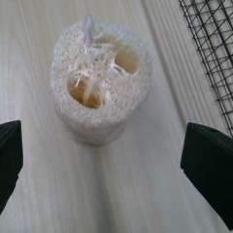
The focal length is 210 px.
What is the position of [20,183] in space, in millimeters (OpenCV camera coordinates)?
(-82, 58, 171)

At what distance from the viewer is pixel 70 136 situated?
0.186m

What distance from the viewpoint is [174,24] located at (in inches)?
8.99

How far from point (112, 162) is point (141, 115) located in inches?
1.98

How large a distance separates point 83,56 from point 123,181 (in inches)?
4.51

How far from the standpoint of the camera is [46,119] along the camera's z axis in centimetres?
18.7

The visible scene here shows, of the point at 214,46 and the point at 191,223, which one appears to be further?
the point at 214,46

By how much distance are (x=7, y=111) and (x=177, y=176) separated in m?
0.163

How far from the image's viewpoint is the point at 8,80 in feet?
0.624

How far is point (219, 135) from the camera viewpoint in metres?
0.088

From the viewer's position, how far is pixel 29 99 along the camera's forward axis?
0.189 meters

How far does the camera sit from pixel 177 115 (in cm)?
20.5

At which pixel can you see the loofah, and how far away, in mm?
(99, 84), 119 mm

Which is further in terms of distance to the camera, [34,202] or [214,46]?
[214,46]

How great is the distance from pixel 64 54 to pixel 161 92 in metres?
0.117

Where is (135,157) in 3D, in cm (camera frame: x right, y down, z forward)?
(1.6, 3.6, 19.1)

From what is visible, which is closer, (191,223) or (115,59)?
(115,59)

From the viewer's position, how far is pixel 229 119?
21.1cm
